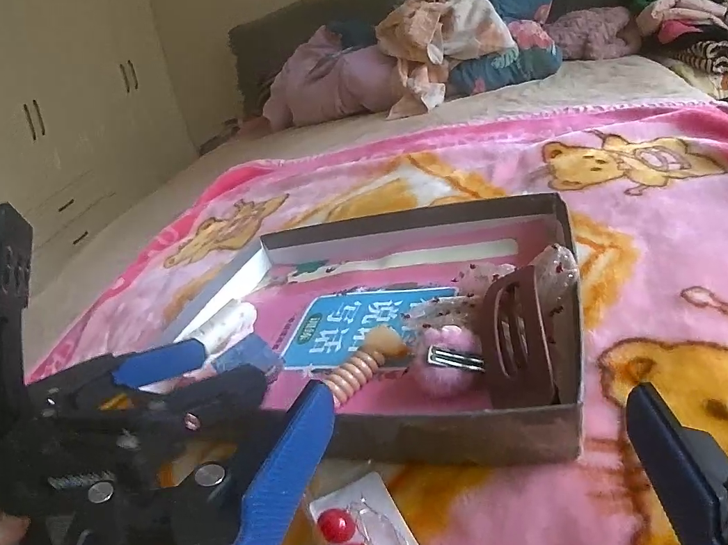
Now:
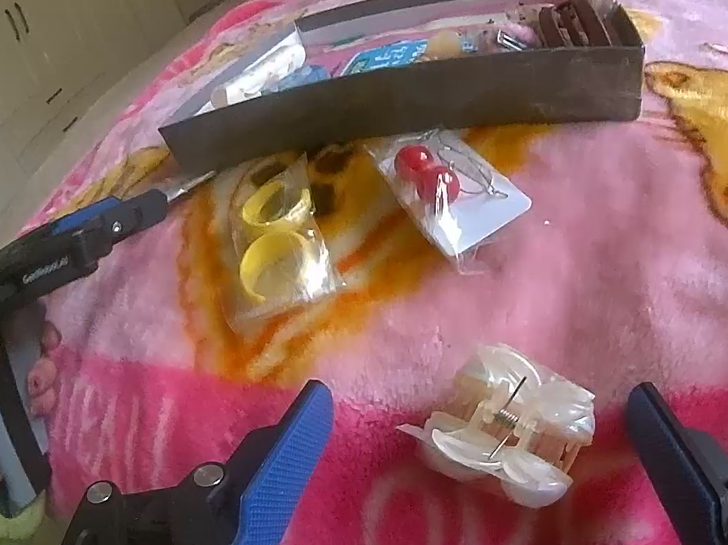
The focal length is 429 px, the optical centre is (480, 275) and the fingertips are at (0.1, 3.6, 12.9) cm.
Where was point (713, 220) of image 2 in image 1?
out of view
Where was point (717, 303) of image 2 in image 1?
out of view
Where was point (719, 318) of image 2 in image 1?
out of view
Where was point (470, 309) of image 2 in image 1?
out of view
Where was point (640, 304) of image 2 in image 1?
out of view
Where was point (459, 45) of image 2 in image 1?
[400, 339]
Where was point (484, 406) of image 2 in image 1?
out of view
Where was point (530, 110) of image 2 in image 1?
[458, 459]
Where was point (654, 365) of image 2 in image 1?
out of view
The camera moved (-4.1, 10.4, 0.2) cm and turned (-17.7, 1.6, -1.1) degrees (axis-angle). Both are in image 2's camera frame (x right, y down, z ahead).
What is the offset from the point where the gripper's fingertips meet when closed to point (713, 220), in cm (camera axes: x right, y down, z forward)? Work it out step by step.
Same point in image 1: out of view, so can't triangulate
Estimated depth ≈ 14.9 cm
Right of the camera ≈ 9.1 cm
Down from the camera ≈ -2.2 cm
From the fingertips = (right, down, depth) − fingertips = (9.1, -2.2, 14.9) − (0.1, 3.6, 12.9) = (9.0, -5.8, 2.0) cm
Between the fingers? no
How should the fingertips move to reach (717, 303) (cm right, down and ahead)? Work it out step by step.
Same point in image 1: out of view, so can't triangulate
Estimated depth ≈ 12.4 cm
Right of the camera ≈ 7.7 cm
Down from the camera ≈ 0.9 cm
From the fingertips = (right, down, depth) − fingertips = (7.7, 0.9, 12.4) − (0.1, 3.6, 12.9) = (7.6, -2.7, -0.5) cm
Between the fingers? no
